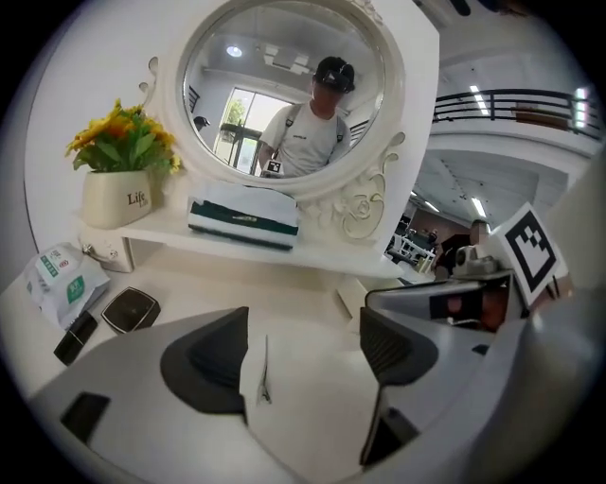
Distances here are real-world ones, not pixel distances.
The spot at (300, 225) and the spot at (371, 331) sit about 273 mm from each other.
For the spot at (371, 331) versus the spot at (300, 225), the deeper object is the spot at (300, 225).
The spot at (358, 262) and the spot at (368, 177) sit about 198 mm from each other.
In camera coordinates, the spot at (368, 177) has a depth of 301 mm.
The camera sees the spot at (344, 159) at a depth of 272 mm.
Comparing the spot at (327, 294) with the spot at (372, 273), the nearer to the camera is the spot at (372, 273).
